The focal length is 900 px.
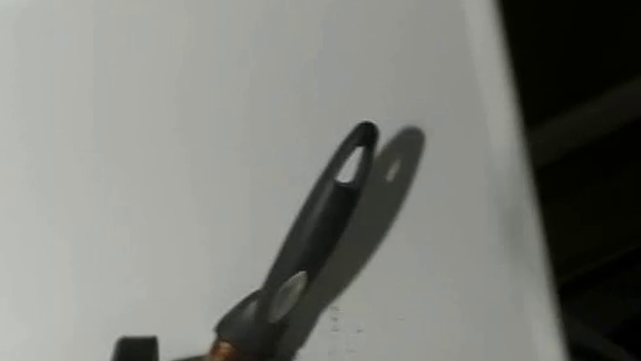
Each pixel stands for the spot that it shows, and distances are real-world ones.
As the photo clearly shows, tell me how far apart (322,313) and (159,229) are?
118 millimetres

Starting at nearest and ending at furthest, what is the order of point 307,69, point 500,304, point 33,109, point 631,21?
point 33,109 < point 307,69 < point 500,304 < point 631,21

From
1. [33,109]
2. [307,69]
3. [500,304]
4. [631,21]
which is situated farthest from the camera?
[631,21]

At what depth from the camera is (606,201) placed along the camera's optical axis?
5.122ft

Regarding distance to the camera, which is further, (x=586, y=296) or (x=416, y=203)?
(x=586, y=296)

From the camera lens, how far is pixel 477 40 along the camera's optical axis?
1.778ft

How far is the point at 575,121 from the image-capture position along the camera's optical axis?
1509 millimetres

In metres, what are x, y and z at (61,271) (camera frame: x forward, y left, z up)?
(0.497, 0.147, -0.051)

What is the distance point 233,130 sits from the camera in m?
0.510

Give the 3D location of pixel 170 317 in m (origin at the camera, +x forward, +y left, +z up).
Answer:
(0.525, 0.090, -0.082)

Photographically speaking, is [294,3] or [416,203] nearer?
[294,3]

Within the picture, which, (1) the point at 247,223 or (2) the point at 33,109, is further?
(1) the point at 247,223

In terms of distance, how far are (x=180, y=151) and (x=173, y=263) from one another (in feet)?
0.220

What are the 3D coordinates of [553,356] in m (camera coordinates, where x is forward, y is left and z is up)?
(0.614, -0.156, -0.120)

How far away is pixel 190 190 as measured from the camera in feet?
1.676

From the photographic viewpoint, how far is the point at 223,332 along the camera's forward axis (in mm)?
525

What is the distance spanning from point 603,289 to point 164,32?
1.235 metres

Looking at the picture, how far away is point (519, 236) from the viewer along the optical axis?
584 mm

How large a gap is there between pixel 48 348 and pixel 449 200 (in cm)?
25.8

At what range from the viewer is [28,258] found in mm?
489

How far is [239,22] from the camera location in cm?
49.7

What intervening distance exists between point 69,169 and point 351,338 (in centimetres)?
20.7

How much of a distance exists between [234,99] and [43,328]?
0.562 feet
